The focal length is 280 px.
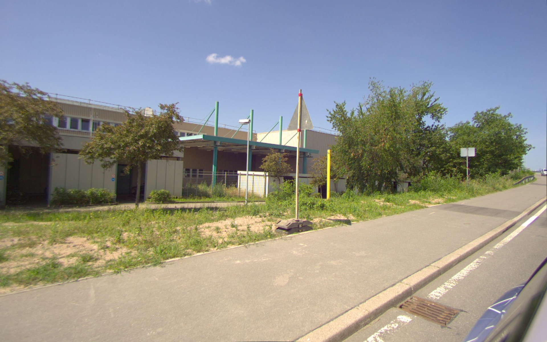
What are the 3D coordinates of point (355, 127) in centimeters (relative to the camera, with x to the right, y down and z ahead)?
(456, -204, 1501)

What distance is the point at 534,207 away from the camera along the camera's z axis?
11.1 m

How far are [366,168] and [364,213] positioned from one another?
30.9ft

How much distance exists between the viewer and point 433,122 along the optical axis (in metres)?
19.2

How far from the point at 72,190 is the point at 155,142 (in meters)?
6.77

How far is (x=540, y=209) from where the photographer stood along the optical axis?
436 inches

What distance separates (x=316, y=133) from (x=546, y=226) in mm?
36156

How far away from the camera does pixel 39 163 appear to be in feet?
60.8

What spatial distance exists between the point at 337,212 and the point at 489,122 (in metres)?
39.9

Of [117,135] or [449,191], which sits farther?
[449,191]

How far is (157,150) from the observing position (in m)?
12.9

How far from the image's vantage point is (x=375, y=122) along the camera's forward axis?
50.4 feet

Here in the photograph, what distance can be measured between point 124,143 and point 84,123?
112 ft

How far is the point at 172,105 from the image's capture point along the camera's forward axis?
13572mm

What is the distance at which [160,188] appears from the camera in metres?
18.7

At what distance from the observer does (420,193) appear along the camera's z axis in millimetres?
13497

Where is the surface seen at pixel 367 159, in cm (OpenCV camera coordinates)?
(527, -44, 1523)

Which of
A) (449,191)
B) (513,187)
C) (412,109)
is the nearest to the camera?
(449,191)

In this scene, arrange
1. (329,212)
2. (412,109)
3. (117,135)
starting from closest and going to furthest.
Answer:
(329,212) < (117,135) < (412,109)

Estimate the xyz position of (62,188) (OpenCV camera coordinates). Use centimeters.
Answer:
(-1093, 105, 1491)

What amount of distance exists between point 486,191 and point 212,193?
58.4 feet

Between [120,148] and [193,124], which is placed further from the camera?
[193,124]

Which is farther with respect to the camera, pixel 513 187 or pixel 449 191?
pixel 513 187
